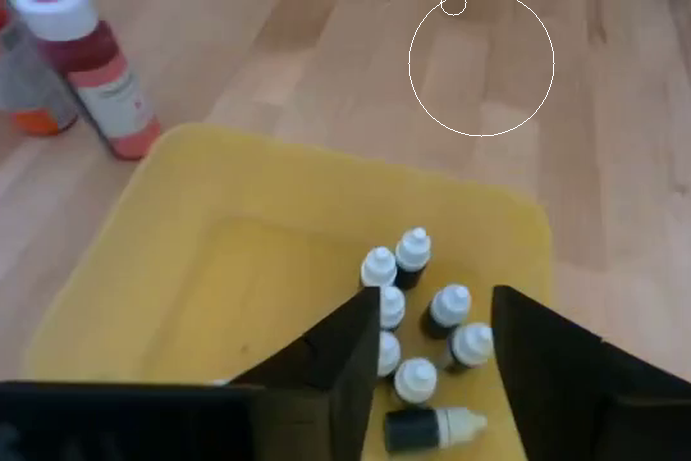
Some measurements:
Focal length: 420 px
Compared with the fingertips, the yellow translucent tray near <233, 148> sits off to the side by 9 centimeters to the left.
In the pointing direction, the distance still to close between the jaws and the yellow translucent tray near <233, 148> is 12 centimeters.
